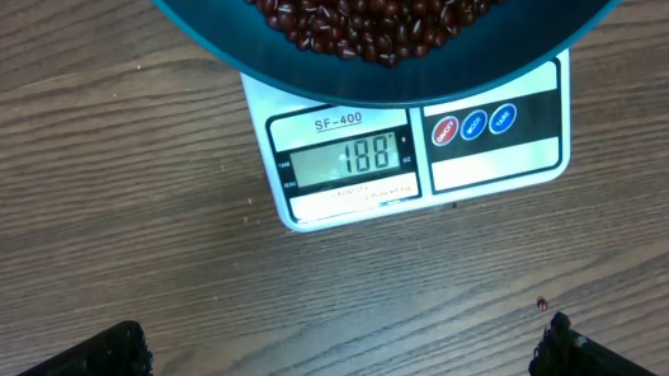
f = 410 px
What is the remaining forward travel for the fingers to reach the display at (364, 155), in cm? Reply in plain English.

The along-axis distance from the fingertips to the display at (364, 155) works out to 12.3 centimetres.

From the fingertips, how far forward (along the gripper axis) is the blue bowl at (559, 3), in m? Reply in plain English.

The approach depth from the fingertips to the blue bowl at (559, 3) is about 0.078 metres.

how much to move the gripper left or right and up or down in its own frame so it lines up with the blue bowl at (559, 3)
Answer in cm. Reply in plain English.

To center the blue bowl at (559, 3) on the tool axis, the gripper moves 6.9 centimetres to the right and 7.1 centimetres up.

